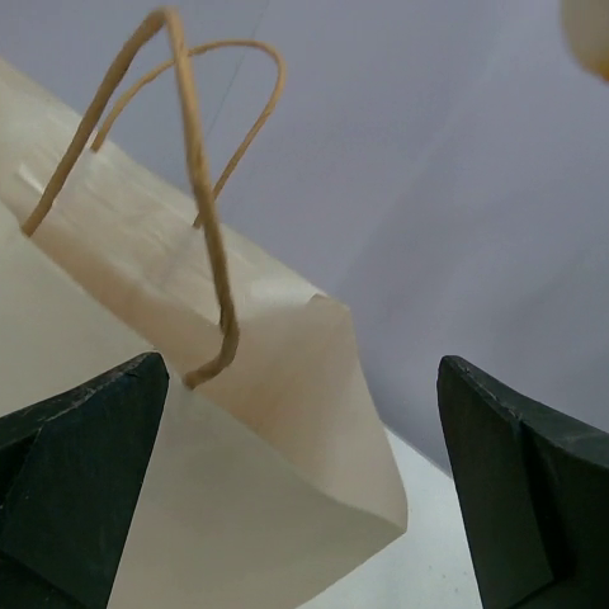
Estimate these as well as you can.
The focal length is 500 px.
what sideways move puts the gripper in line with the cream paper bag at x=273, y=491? Just about 0.009 m left.
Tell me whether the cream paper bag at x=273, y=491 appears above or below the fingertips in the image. The cream paper bag at x=273, y=491 appears below the fingertips in the image.
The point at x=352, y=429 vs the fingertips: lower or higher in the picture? The point at x=352, y=429 is lower in the picture.
